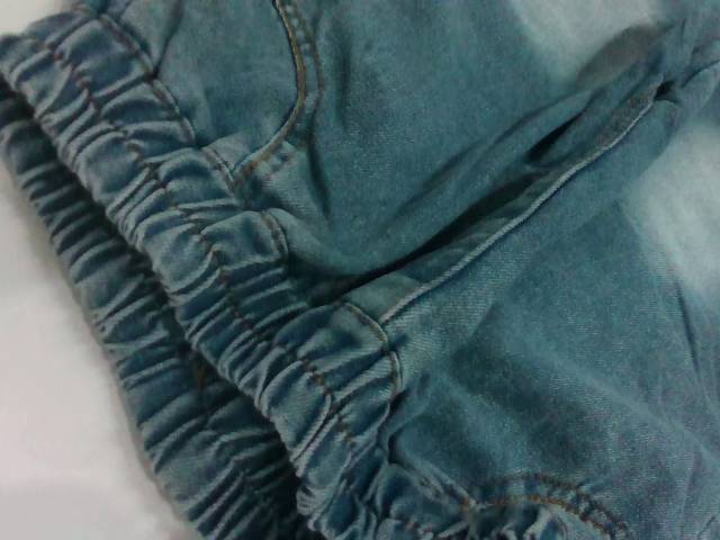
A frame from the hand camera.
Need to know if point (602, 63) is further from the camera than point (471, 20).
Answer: yes
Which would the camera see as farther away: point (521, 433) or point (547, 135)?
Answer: point (547, 135)
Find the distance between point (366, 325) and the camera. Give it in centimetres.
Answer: 20.3 cm
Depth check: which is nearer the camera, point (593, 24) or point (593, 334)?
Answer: point (593, 334)
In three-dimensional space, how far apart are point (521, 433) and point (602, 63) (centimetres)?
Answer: 22.0 cm
